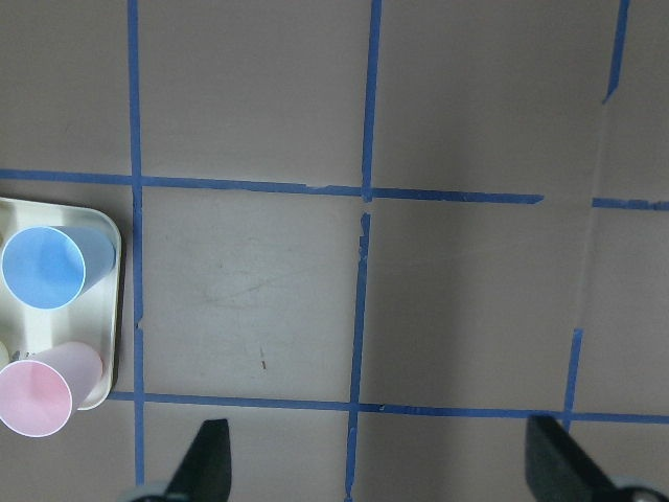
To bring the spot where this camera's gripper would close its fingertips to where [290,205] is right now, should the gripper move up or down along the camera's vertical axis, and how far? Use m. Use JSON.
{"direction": "up", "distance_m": 0.108}

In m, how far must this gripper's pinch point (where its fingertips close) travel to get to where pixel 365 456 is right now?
0.435

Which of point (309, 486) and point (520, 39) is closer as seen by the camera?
point (520, 39)

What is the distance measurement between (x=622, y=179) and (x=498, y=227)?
137 mm

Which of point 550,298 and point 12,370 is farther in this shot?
point 550,298

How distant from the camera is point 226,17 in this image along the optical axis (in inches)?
18.97

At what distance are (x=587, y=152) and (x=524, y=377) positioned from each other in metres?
0.251

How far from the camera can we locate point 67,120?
0.498m

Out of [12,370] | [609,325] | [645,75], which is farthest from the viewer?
[609,325]

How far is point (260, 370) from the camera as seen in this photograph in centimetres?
54.1

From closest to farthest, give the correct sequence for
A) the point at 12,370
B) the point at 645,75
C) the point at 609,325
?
1. the point at 12,370
2. the point at 645,75
3. the point at 609,325

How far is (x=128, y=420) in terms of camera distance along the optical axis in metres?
0.551

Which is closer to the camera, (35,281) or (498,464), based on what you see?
(35,281)

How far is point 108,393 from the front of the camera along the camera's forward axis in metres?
0.534

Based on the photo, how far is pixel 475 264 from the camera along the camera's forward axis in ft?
1.710

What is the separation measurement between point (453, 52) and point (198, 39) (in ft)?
0.840

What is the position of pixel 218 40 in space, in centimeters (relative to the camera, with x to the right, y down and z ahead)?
(-11.9, -21.3, 48.5)

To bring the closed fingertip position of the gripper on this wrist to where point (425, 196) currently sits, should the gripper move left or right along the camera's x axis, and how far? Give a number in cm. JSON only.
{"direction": "right", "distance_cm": 8.1}

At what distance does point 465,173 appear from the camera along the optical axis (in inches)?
19.91

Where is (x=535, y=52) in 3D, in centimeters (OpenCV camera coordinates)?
(19.9, -20.1, 48.6)

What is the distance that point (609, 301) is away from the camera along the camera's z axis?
1.731 feet

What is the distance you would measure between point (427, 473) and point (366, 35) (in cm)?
48.4

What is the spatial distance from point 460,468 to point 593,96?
43.0cm

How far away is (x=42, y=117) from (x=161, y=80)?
5.14 inches

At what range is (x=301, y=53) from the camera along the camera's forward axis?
19.18 inches

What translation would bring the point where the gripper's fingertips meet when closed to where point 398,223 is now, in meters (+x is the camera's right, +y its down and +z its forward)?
(0.053, -0.089, 0.354)

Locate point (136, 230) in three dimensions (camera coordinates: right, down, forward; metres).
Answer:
(-0.214, -0.024, 0.516)
